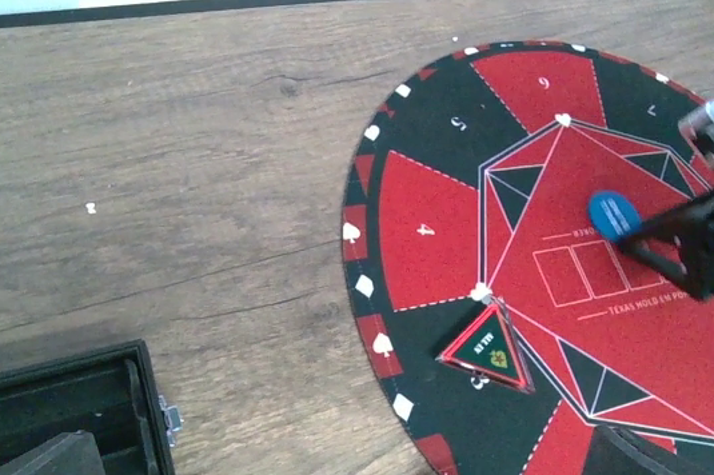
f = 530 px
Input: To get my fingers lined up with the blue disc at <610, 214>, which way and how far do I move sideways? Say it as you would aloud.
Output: Two hundred twenty-two millimetres right
